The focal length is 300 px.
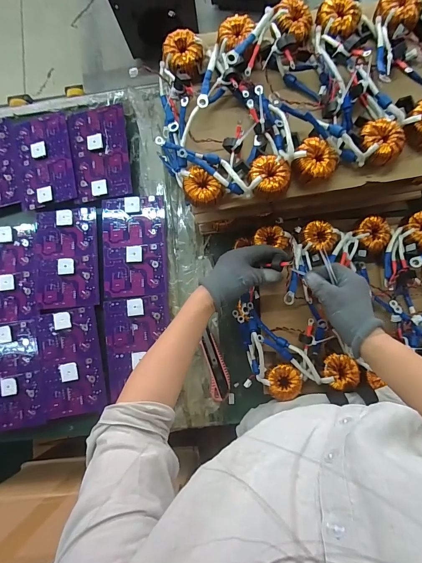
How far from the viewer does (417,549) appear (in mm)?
180

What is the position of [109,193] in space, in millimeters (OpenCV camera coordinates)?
(-205, -178, 617)

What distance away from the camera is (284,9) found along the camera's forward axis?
1.451 feet

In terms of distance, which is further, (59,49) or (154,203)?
(59,49)

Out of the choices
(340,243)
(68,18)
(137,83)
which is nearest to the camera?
(340,243)

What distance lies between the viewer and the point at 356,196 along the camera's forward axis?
0.535 meters

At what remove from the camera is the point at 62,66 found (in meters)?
0.769

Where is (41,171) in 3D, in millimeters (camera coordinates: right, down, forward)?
(-356, -231, 639)

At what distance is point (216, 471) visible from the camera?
0.283 m

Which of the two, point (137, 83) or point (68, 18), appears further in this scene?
point (68, 18)

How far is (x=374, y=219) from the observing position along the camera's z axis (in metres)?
0.511

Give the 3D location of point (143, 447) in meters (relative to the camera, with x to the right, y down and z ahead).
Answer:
(-0.075, 0.184, 0.337)

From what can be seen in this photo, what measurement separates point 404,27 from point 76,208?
0.626 metres

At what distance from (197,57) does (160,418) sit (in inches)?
20.70

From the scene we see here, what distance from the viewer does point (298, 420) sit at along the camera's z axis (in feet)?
1.152

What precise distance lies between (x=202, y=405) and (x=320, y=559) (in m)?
0.397

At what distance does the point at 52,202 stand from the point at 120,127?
20.8 centimetres

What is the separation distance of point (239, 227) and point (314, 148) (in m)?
0.191

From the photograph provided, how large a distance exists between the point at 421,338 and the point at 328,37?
0.482m

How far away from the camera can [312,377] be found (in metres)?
0.500

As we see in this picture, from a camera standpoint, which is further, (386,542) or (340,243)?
(340,243)

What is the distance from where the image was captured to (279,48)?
0.429m

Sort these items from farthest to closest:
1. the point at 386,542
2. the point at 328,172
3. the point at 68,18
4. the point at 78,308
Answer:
the point at 68,18, the point at 78,308, the point at 328,172, the point at 386,542
